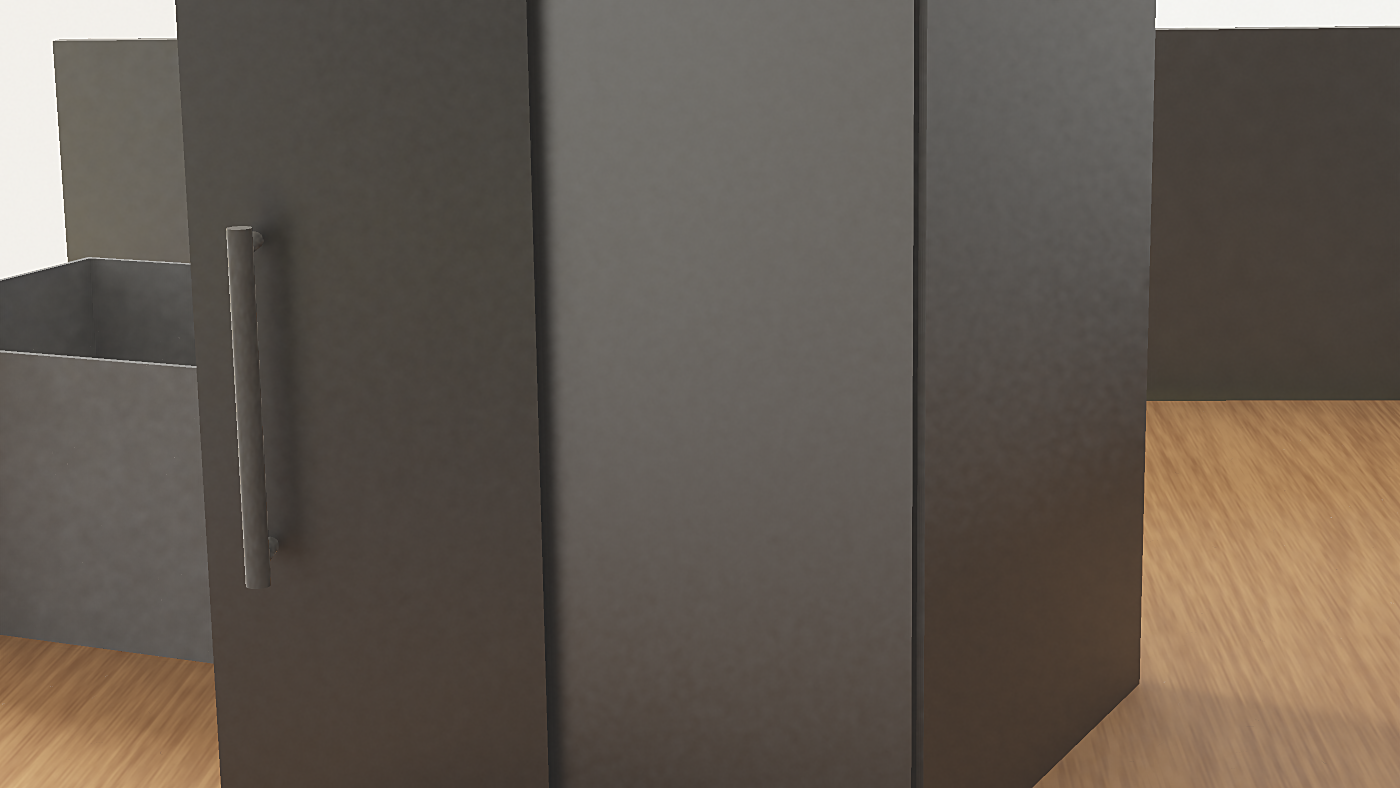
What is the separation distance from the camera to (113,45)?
2071mm

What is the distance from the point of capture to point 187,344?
174.0cm

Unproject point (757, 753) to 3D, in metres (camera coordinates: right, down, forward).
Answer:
(0.025, 0.159, 1.112)

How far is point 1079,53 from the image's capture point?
1183mm

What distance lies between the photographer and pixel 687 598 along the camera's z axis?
3.650 ft

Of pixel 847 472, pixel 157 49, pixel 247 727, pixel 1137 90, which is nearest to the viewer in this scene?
pixel 847 472

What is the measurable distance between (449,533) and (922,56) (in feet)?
1.008

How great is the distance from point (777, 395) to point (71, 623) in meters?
0.563

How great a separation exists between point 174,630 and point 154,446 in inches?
4.20

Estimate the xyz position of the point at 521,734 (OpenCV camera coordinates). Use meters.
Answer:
(-0.082, 0.156, 1.153)

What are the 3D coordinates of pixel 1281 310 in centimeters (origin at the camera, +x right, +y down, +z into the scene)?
(47.6, -6.8, 206.0)

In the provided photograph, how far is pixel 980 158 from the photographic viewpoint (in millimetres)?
1079

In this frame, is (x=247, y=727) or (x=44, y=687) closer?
(x=247, y=727)

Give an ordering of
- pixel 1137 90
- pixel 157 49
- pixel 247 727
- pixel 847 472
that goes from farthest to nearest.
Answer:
pixel 157 49 → pixel 1137 90 → pixel 247 727 → pixel 847 472

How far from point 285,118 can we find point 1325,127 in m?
1.159

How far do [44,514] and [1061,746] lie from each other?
598 mm

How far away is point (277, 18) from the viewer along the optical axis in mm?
1086

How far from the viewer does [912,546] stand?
41.61 inches

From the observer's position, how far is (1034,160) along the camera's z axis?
1.140m

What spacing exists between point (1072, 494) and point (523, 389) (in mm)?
288

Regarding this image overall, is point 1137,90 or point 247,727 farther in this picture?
point 1137,90

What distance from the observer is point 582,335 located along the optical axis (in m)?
1.111

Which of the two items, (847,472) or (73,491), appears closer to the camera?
(847,472)
